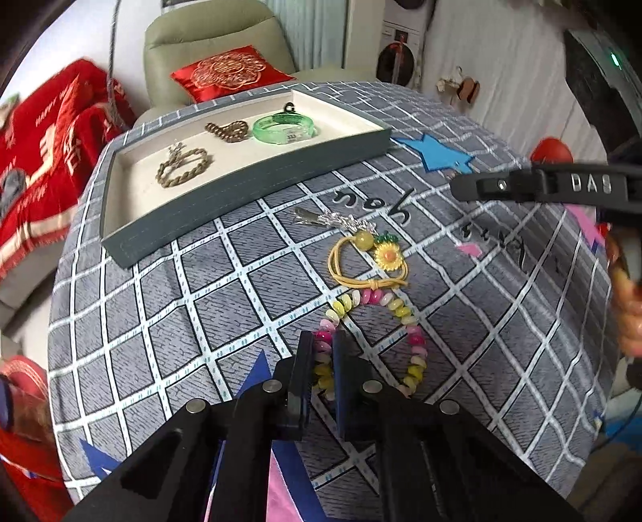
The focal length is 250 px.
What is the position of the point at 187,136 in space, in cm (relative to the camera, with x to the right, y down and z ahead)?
(-19.4, -19.6, 27.4)

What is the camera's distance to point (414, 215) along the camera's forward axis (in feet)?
0.646

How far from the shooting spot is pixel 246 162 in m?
0.226

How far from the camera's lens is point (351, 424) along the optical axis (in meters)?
0.065

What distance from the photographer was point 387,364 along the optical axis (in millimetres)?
126

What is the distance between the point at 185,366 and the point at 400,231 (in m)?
0.174

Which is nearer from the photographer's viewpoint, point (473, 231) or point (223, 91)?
point (473, 231)

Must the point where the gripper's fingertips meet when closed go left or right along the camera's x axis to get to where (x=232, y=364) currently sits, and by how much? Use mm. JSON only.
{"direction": "left", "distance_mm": 49}

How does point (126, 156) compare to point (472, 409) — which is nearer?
point (472, 409)

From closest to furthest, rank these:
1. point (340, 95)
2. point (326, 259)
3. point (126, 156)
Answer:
point (326, 259)
point (126, 156)
point (340, 95)

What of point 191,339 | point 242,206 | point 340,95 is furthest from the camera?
point 340,95

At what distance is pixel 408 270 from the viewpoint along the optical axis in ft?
0.535

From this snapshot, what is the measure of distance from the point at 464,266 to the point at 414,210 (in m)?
0.066

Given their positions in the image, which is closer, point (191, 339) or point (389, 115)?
point (191, 339)

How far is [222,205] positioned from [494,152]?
0.434 meters

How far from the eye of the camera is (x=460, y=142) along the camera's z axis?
318mm

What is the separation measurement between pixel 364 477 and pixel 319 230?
0.526 feet

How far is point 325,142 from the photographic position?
19.2 centimetres

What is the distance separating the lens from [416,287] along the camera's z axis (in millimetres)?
156

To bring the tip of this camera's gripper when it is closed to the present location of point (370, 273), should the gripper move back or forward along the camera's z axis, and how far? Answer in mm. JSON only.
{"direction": "forward", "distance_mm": 29}

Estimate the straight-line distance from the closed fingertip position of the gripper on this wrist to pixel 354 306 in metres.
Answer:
0.028

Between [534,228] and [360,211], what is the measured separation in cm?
21.8

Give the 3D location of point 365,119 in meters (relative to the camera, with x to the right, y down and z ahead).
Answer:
(0.050, -0.184, 0.251)

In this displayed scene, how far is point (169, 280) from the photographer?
0.484 feet

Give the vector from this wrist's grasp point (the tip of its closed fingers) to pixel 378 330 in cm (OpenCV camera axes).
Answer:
(3.2, -0.3, 0.7)

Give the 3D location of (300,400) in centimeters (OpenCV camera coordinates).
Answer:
(-0.8, 4.1, 7.4)

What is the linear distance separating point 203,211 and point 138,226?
5.3 cm
